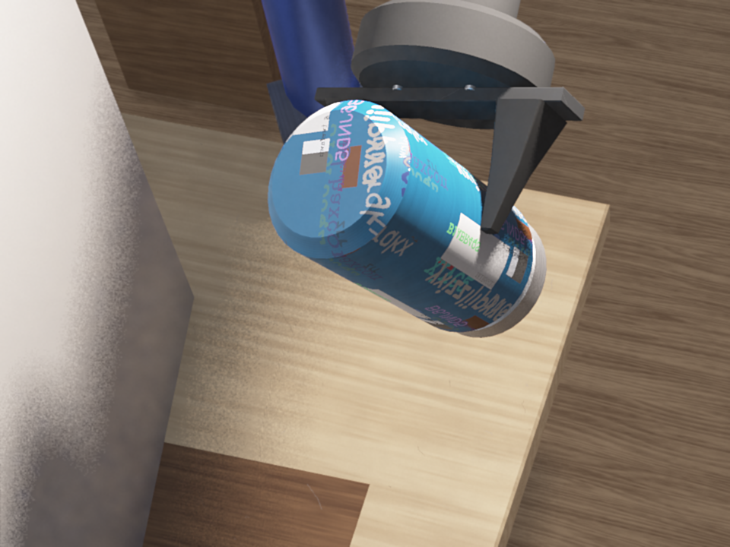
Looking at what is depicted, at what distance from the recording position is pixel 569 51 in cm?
240.0

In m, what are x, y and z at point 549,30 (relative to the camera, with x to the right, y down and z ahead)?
(0.310, -0.410, 2.435)

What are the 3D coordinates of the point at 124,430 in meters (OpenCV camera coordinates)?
(-0.147, 0.096, 0.882)

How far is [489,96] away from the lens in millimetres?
561

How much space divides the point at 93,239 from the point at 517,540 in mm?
1186

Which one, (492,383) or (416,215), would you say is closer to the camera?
(416,215)

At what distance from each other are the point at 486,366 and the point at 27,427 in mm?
338

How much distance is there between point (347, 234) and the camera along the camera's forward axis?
20.09 inches

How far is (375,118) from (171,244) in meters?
0.476

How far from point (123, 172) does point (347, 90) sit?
1.025 ft

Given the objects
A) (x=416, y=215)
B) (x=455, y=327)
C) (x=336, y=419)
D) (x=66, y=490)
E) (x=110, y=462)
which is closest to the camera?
(x=416, y=215)

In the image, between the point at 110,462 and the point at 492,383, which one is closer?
the point at 110,462

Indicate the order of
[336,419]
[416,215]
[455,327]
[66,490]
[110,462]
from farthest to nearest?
1. [336,419]
2. [110,462]
3. [66,490]
4. [455,327]
5. [416,215]

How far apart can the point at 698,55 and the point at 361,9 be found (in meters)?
0.584

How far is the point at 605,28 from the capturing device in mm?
2420

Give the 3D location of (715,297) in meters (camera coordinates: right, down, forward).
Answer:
(0.504, 0.034, 2.078)

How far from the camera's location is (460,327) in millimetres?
592

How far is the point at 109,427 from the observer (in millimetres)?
856

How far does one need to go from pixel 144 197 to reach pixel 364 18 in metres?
0.371

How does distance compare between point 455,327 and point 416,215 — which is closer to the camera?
point 416,215

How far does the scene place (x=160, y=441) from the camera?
953mm

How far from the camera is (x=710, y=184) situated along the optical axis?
2198 mm

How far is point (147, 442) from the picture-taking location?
927 millimetres
